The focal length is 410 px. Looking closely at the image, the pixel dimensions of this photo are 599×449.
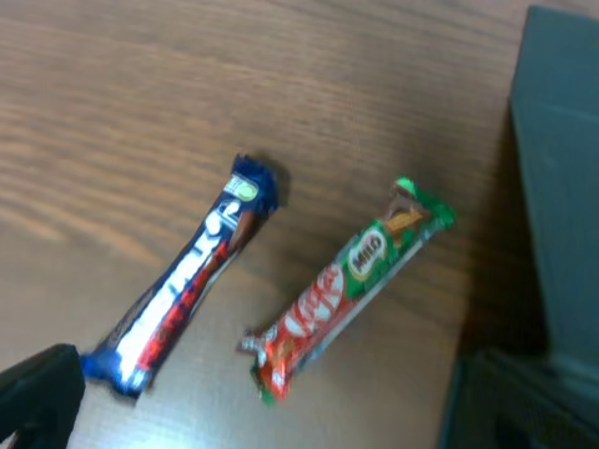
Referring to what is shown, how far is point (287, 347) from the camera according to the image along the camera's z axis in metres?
0.20

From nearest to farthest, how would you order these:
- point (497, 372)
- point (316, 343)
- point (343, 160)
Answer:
point (497, 372)
point (316, 343)
point (343, 160)

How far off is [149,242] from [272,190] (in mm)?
80

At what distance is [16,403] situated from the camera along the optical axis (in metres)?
0.07

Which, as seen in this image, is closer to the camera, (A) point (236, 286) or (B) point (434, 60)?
(A) point (236, 286)

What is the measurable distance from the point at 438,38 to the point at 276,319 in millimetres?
214

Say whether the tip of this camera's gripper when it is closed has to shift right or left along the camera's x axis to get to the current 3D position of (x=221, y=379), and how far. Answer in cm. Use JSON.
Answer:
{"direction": "left", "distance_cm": 3.4}

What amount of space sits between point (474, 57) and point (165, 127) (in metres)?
0.21

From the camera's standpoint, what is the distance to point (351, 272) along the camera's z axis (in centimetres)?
20.5

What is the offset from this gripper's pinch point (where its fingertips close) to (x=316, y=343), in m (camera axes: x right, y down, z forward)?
(0.015, 0.025, 0.106)

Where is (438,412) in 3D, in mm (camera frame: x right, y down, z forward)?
(72, 98, 214)

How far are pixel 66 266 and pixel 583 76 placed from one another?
0.34 metres

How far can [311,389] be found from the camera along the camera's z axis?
214mm

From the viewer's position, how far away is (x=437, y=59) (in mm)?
272

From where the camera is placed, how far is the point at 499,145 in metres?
0.26

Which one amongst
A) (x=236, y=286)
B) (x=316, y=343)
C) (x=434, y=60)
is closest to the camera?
(x=316, y=343)

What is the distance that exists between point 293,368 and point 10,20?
30.3cm

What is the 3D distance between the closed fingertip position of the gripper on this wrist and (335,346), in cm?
13.2

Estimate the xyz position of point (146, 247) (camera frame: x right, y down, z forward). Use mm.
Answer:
(-89, 13, 231)

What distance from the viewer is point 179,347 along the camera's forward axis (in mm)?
217

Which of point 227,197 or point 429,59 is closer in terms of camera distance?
point 227,197

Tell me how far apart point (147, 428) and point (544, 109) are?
29.8 cm

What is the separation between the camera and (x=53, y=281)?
0.22m

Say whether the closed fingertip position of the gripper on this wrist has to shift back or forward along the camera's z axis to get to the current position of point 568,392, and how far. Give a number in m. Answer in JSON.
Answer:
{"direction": "back", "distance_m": 0.022}

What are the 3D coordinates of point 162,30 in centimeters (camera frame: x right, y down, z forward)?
(-9.4, -13.3, 27.2)

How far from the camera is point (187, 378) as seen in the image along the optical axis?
8.37 inches

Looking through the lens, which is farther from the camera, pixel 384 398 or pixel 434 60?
pixel 434 60
